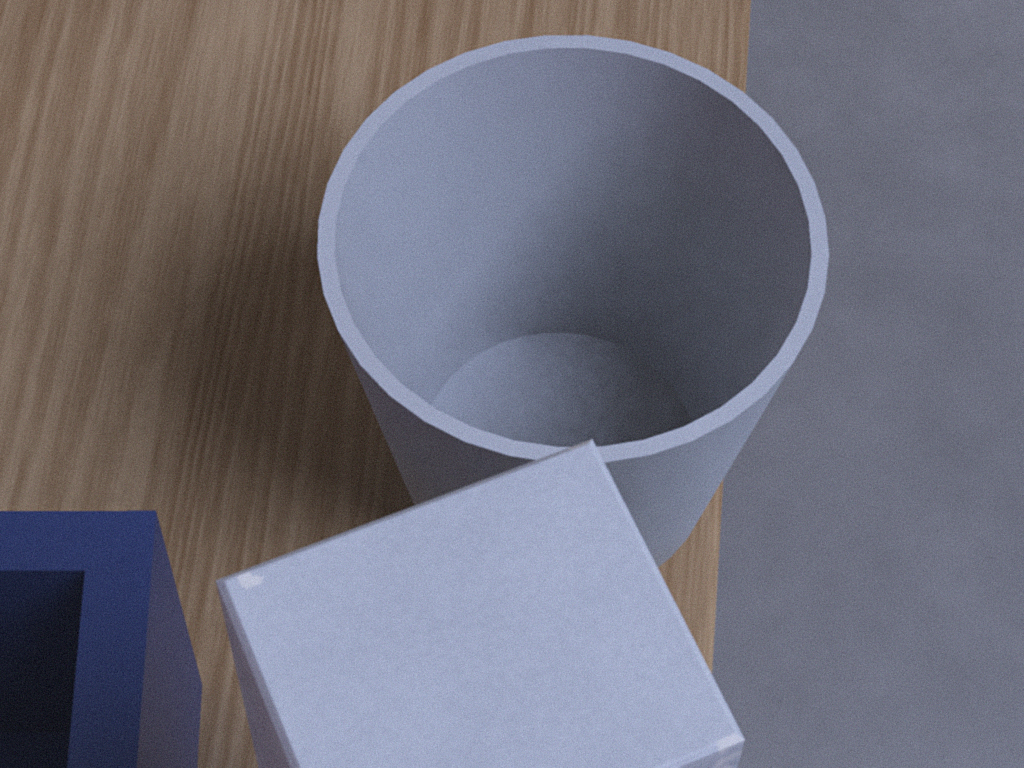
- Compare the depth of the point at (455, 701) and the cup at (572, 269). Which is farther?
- The cup at (572, 269)
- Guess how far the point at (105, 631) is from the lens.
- 14.8in
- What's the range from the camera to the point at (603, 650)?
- 9.6in
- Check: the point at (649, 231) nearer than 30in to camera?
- Yes
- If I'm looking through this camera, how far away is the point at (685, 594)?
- 18.2in
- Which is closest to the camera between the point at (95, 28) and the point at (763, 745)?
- The point at (95, 28)
